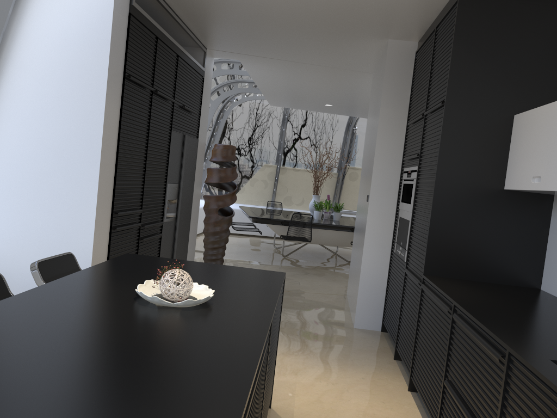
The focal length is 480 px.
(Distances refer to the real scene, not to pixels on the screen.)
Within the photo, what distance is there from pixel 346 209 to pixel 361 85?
5410 millimetres

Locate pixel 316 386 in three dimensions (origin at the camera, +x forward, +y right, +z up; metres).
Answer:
(3.41, 0.27, -1.25)

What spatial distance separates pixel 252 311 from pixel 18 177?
8.02 ft

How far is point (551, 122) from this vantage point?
2778mm

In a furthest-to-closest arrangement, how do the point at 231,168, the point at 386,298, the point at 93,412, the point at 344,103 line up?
the point at 344,103, the point at 231,168, the point at 386,298, the point at 93,412

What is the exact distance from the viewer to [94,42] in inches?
135

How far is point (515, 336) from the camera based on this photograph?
2092 millimetres

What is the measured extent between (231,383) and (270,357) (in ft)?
3.29

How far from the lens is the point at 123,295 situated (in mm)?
2060

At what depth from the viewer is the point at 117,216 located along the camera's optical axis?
3872mm

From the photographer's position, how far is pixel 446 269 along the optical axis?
3420 mm

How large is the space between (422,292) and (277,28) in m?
2.92

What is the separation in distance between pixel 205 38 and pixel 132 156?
6.75ft

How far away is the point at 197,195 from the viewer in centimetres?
626

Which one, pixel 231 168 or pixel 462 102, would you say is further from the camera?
pixel 231 168

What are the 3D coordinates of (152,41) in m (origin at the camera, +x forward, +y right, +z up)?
(4.15, -1.09, 1.45)

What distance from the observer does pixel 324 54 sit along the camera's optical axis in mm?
5538

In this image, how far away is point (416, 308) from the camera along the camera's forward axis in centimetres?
356

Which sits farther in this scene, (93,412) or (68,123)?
(68,123)

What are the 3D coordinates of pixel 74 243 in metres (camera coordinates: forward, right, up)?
(3.53, -1.49, -0.25)

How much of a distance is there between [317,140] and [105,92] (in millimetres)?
8362

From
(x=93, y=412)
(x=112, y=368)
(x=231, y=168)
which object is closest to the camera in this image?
(x=93, y=412)

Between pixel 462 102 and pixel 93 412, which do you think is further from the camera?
pixel 462 102
